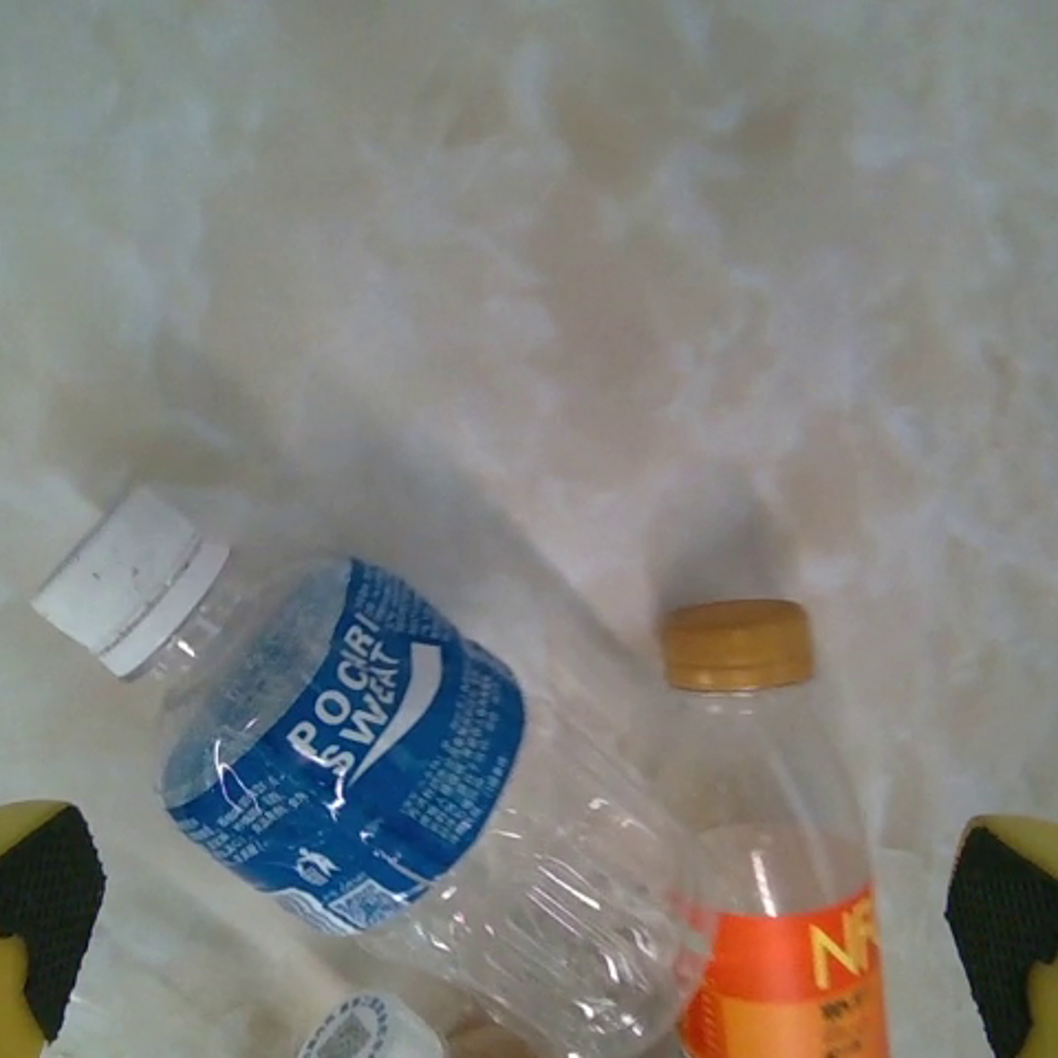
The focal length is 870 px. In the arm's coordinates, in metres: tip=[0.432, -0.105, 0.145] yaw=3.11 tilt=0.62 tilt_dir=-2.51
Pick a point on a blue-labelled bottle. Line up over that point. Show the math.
Blue-labelled bottle: pixel (353, 761)
Where the gripper would land: (336, 702)
Offset right in the image ≈ 0.002 m
Offset up in the image ≈ -0.011 m
Image right, in the arm's axes = (cos(yaw), sin(yaw)) = (cos(3.11), sin(3.11)) = (-1.000, 0.032)
Image up, in the arm's axes = (-sin(yaw), cos(yaw)) = (-0.032, -1.000)
Move = offset right · image right + offset up · image up = 0.002 · (-1.000, 0.032) + (-0.011) · (-0.032, -1.000) = (-0.002, 0.011) m
New position = tip + move = (0.432, -0.105) + (-0.002, 0.011) = (0.430, -0.094) m
Distance to move = √((-0.002)² + 0.011²) = 0.011 m
Lined up before moving (within 0.02 m)? 0.011 < 0.02, so yes
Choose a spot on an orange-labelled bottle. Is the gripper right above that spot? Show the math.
Orange-labelled bottle: pixel (779, 880)
Where the gripper would land: (336, 702)
Offset right in the image ≈ 0.116 m
Offset up in the image ≈ -0.064 m
Image right, in the arm's axes = (cos(yaw), sin(yaw)) = (cos(3.11), sin(3.11)) = (-1.000, 0.032)
Image up, in the arm's axes = (-sin(yaw), cos(yaw)) = (-0.032, -1.000)
Move = offset right · image right + offset up · image up = 0.116 · (-1.000, 0.032) + (-0.064) · (-0.032, -1.000) = (-0.114, 0.068) m
New position = tip + move = (0.432, -0.105) + (-0.114, 0.068) = (0.318, -0.037) m
Distance to move = √((-0.114)² + 0.068²) = 0.133 m
Lined up (within 0.02 m)? 0.133 ≥ 0.02, so no
